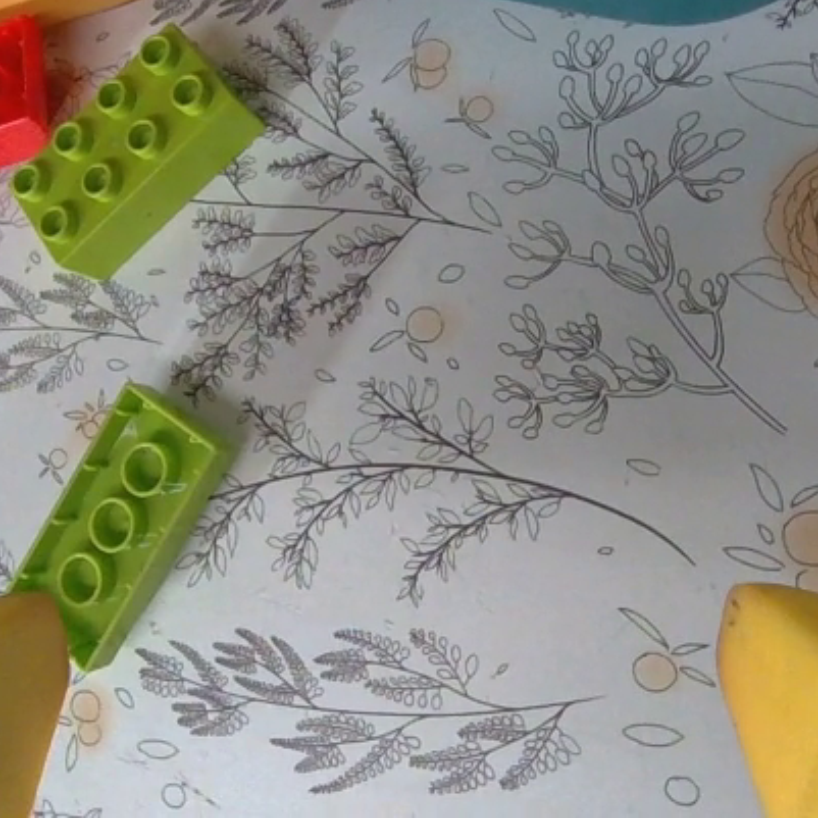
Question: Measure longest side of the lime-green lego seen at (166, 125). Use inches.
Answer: 2.4 inches.

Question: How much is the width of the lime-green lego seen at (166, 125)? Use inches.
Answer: 1.4 inches.

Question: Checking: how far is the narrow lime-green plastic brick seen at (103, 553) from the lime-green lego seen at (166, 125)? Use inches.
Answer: 4.3 inches.

